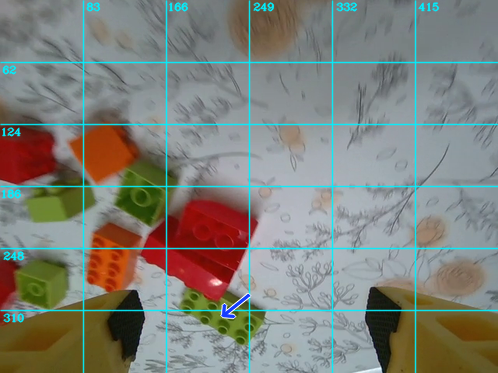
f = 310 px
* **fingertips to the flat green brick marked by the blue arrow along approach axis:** 4.0 in
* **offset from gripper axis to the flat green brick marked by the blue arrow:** left by 0.9 in, down by 4.7 in
